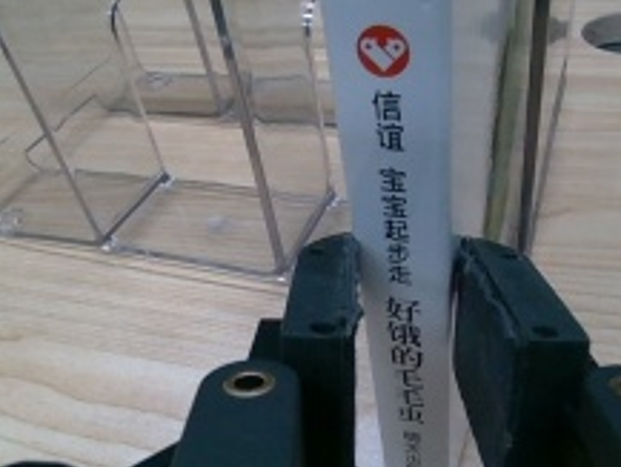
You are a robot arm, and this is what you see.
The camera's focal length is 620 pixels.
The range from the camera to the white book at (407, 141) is 0.085 m.
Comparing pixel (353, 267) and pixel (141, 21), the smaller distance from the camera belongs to pixel (353, 267).
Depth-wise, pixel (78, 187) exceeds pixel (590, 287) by 0.039 m.
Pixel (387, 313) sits 0.109 m from the camera.
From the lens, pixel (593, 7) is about 0.348 m away.
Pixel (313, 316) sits 0.080 m from the camera.
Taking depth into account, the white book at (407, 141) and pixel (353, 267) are 0.021 m apart.
